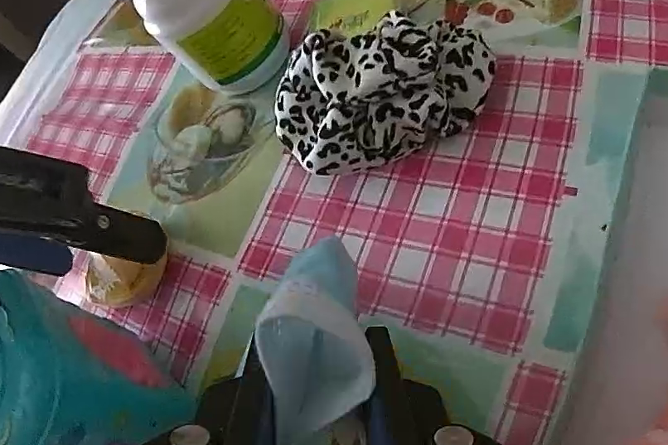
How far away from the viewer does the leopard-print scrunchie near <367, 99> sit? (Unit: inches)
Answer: Approx. 7.0 in
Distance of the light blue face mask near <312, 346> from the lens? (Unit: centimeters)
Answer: Approx. 9.5 cm
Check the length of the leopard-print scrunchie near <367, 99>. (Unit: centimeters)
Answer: Approx. 8.8 cm
